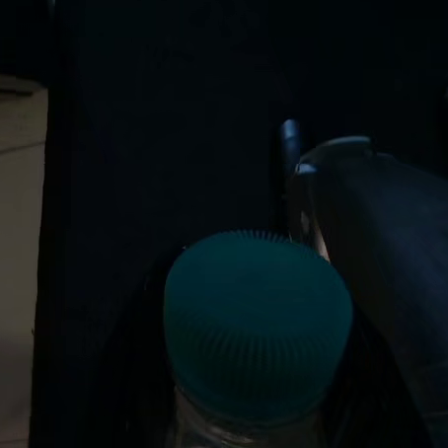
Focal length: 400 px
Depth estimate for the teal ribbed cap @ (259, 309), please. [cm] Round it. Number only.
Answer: 7
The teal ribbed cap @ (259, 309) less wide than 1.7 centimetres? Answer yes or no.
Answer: no
